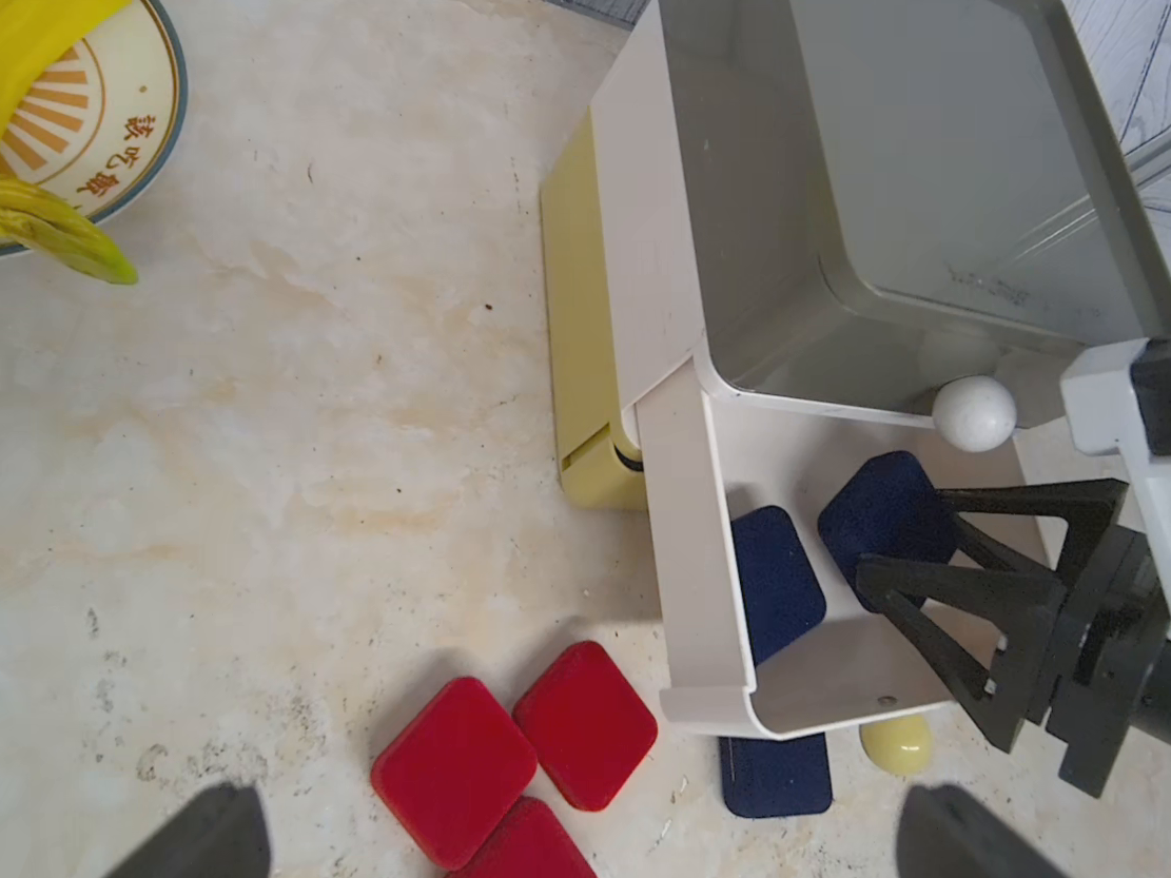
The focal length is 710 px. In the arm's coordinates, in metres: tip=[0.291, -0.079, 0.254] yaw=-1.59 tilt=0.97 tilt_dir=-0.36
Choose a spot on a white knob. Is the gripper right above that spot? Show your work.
White knob: at (975, 404)
Going straight down, the gripper lands at: (310, 767)
Offset right in the image: about 0.200 m
Offset up in the image: about 0.116 m
Image right, in the arm's axes = (cos(yaw), sin(yaw)) = (cos(-1.59), sin(-1.59)) = (-0.019, -1.000)
Image up, in the arm's axes = (-sin(yaw), cos(yaw)) = (1.000, -0.019)
Move = offset right * image right + offset up * image up = 0.200 * (-0.019, -1.000) + 0.116 * (1.000, -0.019) = (0.112, -0.202) m
Goal = tip + move = (0.291, -0.079) + (0.112, -0.202) = (0.403, -0.281) m
Length of the move = sqrt(0.112^2 + (-0.202)^2) = 0.231 m
Lined up (within 0.02 m)? 0.231 >= 0.02, so no
